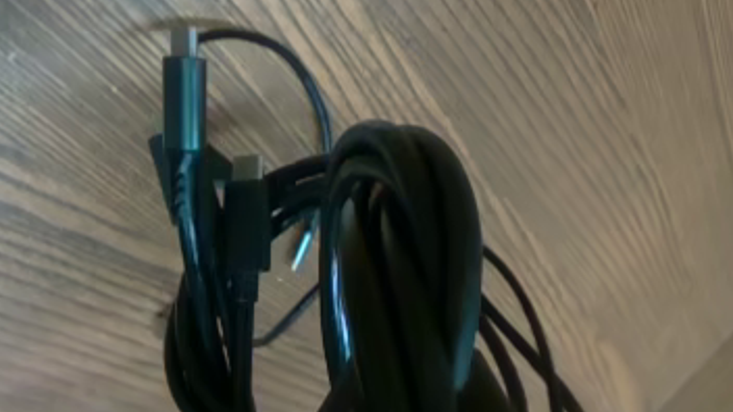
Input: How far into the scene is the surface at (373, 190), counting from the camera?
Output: roughly 9.5 cm
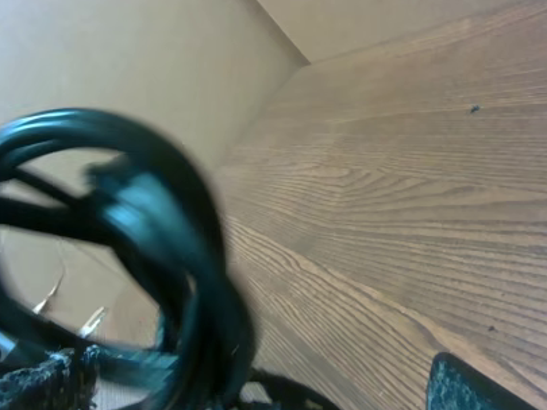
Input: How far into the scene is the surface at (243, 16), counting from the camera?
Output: roughly 94.0 cm
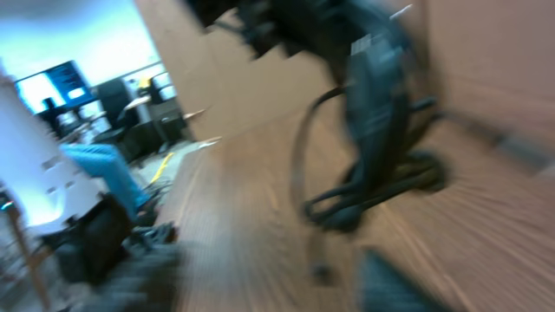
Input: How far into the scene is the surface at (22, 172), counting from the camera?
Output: roughly 28.9 cm
